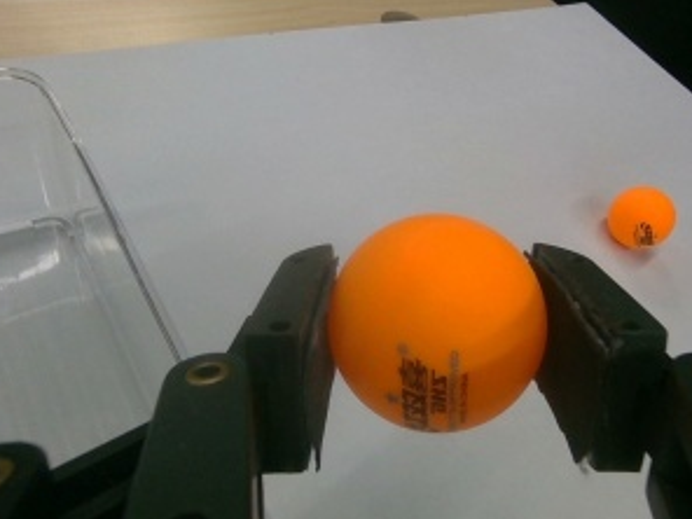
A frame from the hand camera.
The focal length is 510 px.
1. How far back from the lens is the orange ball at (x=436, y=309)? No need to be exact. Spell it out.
seven centimetres
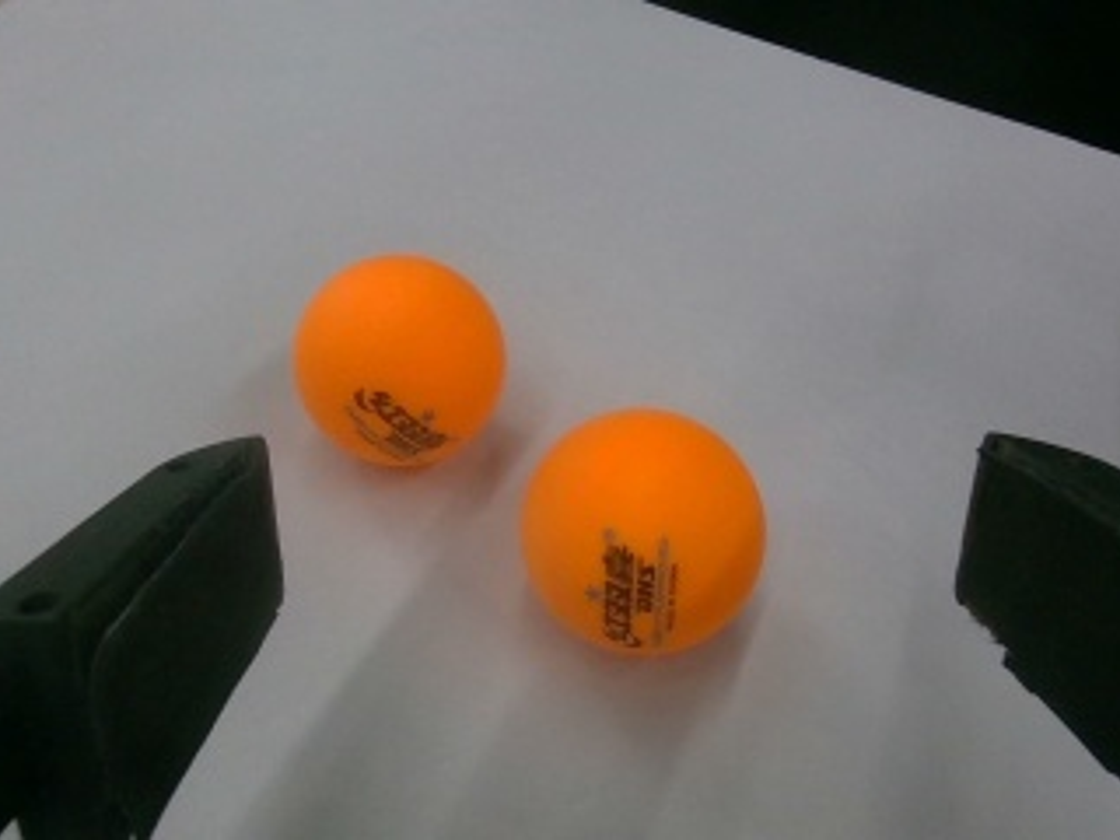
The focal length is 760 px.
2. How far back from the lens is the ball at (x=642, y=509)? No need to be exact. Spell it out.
eleven centimetres
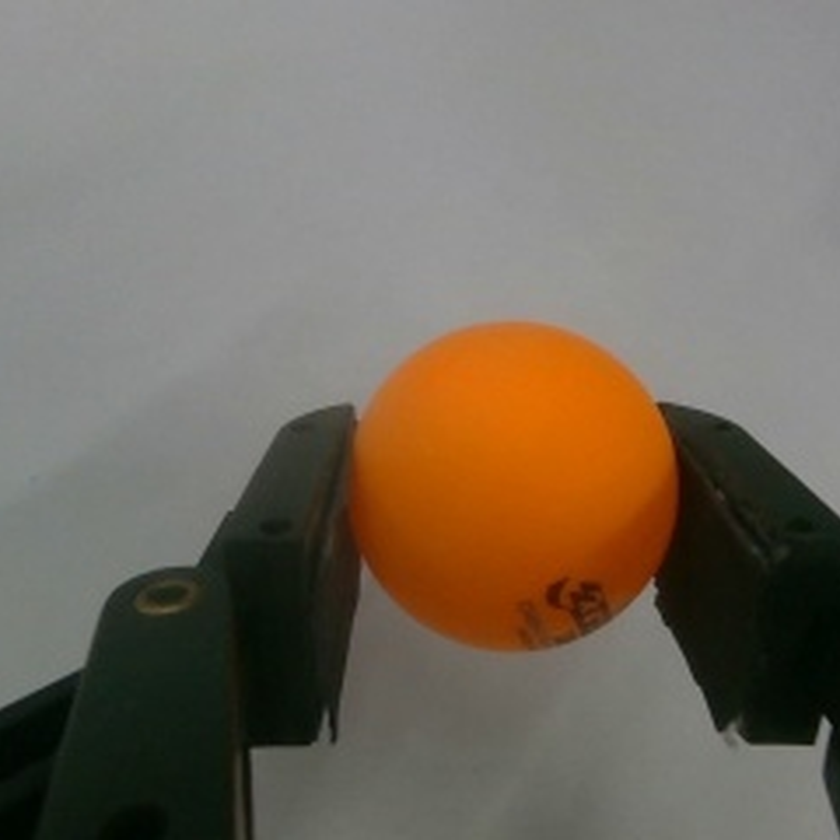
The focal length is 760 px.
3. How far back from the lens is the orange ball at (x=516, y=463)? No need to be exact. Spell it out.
seven centimetres
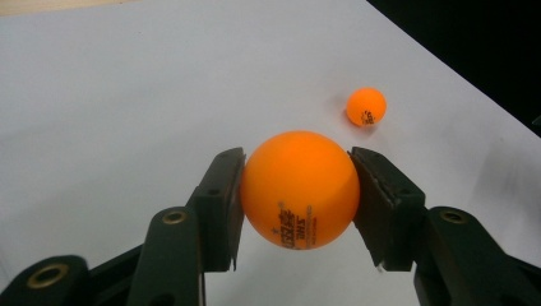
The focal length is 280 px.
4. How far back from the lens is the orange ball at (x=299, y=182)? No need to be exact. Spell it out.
seven centimetres
